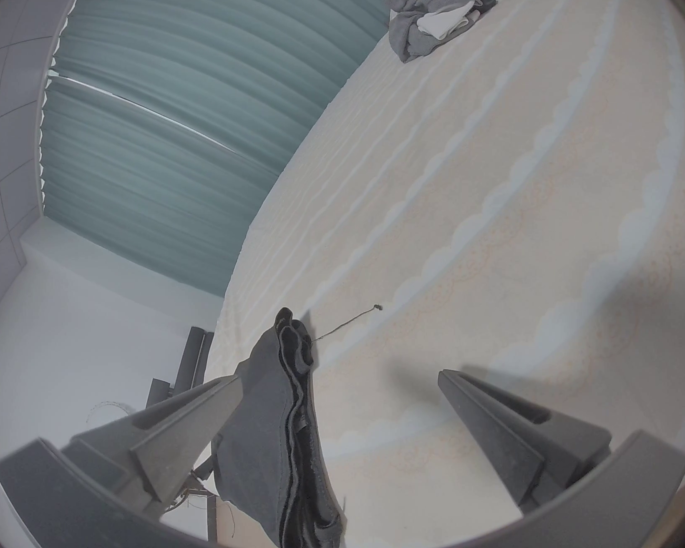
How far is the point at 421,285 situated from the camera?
0.139 m

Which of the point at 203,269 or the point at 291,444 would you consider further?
the point at 203,269

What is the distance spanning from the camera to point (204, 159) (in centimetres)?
134.6

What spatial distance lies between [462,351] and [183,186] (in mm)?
2073

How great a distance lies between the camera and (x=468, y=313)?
0.346 feet

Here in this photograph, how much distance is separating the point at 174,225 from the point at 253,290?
1.831 m

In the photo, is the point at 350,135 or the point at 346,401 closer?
the point at 346,401

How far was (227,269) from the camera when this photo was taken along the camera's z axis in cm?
213.7

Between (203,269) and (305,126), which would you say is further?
(203,269)

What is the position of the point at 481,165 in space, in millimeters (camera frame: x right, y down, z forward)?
(100, -76, 128)

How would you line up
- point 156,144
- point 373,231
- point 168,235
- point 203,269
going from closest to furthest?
point 373,231
point 156,144
point 168,235
point 203,269

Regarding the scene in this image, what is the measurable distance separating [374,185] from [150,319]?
265.2cm

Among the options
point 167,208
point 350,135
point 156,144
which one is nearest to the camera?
point 350,135

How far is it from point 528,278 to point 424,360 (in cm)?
7.0

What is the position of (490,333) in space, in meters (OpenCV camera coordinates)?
(0.073, 0.029, 0.092)

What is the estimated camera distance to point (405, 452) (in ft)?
0.316

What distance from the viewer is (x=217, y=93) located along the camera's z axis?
104.4 cm

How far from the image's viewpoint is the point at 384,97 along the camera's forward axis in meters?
0.330

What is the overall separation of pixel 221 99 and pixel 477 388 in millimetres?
1808

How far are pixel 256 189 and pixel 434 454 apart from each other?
1.852m

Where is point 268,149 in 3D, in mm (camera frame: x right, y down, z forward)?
(-537, -911, 1399)

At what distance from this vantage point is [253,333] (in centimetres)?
40.0

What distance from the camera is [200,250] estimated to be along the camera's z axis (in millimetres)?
1903
